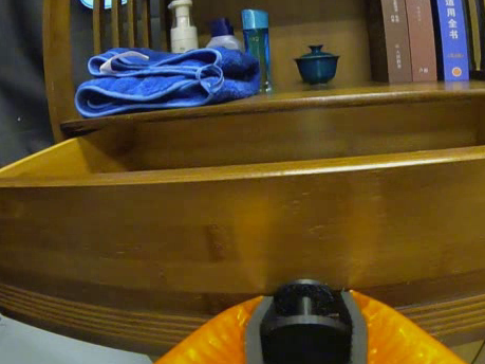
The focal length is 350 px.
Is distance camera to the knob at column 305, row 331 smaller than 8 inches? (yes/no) yes
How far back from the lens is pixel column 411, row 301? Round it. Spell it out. five inches
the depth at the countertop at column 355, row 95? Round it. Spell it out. eleven inches
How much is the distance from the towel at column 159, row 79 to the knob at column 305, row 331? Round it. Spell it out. eleven inches
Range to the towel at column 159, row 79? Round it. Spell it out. twelve inches
